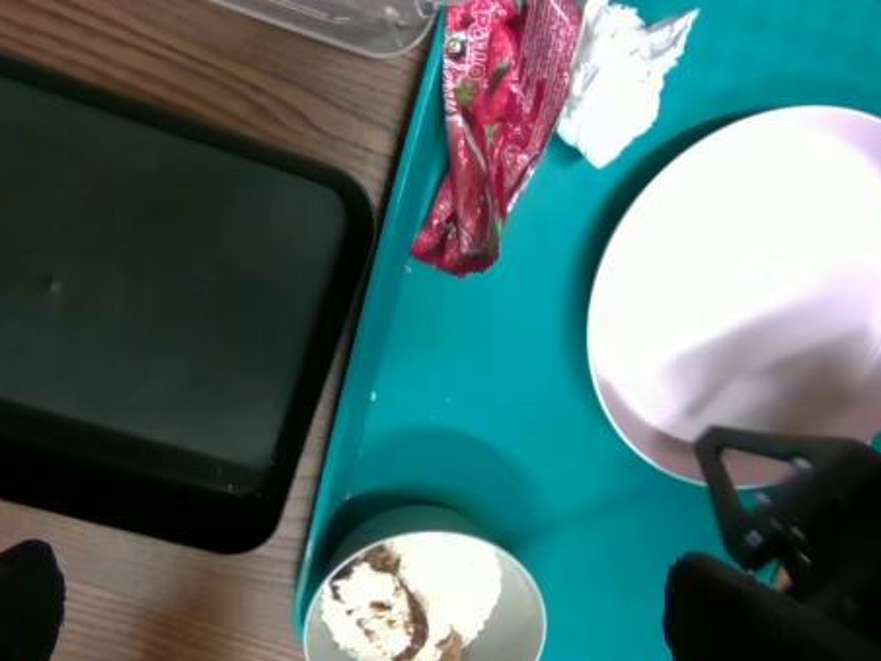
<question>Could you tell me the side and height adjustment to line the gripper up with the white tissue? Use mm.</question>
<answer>right by 104, up by 68</answer>
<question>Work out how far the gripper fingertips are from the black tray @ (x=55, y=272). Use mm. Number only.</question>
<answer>258</answer>
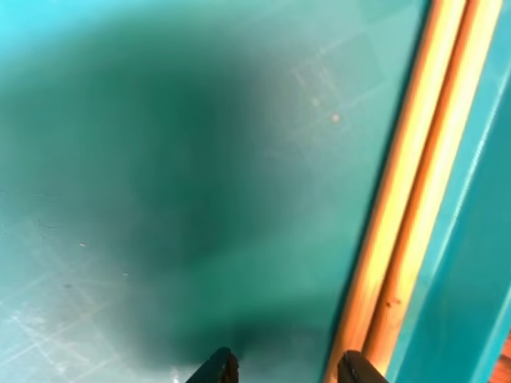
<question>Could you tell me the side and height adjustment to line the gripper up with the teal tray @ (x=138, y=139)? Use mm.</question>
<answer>left by 33, up by 51</answer>
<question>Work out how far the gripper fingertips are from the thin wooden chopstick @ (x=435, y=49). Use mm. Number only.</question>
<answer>83</answer>
